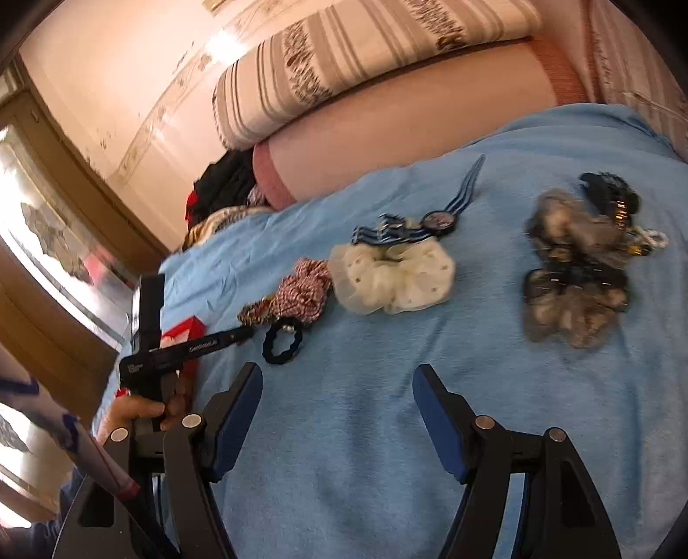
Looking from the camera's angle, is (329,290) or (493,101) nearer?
(329,290)

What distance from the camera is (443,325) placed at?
214mm

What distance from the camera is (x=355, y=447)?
176 mm

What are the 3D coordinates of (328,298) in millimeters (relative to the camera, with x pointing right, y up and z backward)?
(-18, -22, -309)

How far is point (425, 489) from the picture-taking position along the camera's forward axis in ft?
0.423

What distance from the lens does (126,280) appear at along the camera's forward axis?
0.976 meters

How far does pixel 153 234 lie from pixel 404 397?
1.437 m

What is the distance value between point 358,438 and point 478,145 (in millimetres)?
465

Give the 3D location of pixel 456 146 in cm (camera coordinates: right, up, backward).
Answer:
(21.6, 25.7, -43.9)

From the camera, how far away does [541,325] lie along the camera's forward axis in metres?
0.152

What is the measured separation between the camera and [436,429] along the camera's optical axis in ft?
0.263

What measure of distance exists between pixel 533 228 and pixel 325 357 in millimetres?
217

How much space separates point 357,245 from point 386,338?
3.96 inches

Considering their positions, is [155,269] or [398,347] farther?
[155,269]

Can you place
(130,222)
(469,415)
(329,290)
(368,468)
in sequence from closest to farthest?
1. (469,415)
2. (368,468)
3. (329,290)
4. (130,222)

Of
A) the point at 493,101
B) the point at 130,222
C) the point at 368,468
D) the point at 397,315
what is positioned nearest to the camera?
the point at 368,468

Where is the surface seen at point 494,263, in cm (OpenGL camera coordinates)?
(14.0, 1.7, -22.3)

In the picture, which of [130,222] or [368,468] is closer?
[368,468]

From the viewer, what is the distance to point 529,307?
0.164 metres

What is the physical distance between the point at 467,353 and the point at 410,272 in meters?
0.086

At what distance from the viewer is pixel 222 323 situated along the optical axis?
397 millimetres

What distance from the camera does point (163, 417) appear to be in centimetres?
21.0

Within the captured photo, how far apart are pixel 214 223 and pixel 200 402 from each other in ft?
1.862
